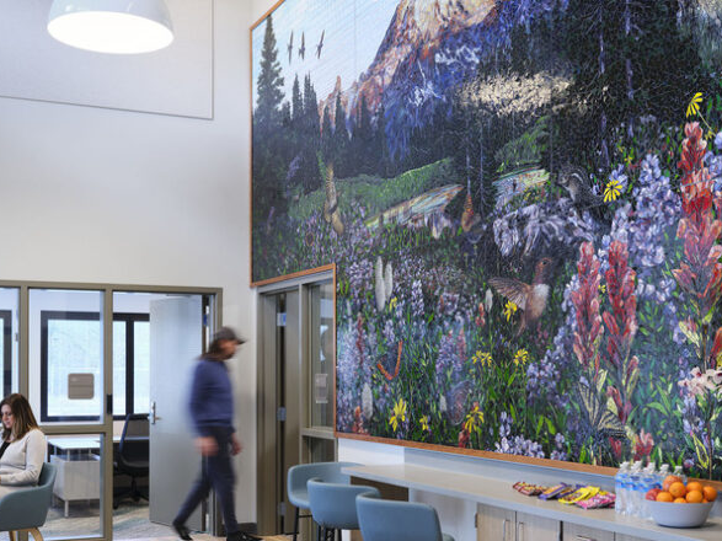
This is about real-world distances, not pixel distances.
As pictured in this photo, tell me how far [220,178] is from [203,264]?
0.82 m

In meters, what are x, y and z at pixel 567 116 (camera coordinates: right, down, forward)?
(1.03, -0.77, 4.66)

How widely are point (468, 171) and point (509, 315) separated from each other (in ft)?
3.09

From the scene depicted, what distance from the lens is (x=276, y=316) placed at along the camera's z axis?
846 cm

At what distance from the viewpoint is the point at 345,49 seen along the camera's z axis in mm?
7014

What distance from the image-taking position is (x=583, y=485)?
4517mm

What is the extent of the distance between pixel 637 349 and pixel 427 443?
6.19ft

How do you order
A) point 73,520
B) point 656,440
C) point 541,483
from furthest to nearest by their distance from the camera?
point 73,520, point 541,483, point 656,440

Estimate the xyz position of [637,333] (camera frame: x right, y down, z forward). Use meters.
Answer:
(1.23, 0.28, 4.20)

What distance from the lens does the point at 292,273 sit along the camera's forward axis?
25.4ft

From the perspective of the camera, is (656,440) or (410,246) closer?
(656,440)

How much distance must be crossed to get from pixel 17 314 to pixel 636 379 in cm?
543

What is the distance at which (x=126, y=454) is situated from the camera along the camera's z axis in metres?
8.78

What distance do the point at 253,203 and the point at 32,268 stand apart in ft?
6.81

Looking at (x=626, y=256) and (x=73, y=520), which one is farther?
(x=73, y=520)

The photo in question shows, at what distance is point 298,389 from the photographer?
319 inches

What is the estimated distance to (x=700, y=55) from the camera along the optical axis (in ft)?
13.0

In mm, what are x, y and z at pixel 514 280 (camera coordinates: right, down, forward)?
(820, 56, 4994)

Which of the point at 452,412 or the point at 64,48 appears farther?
the point at 64,48

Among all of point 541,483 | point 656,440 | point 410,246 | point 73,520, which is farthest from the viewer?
point 73,520

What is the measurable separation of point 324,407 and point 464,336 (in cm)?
218

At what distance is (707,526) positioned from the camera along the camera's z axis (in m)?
3.60

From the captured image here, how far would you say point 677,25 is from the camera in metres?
4.08
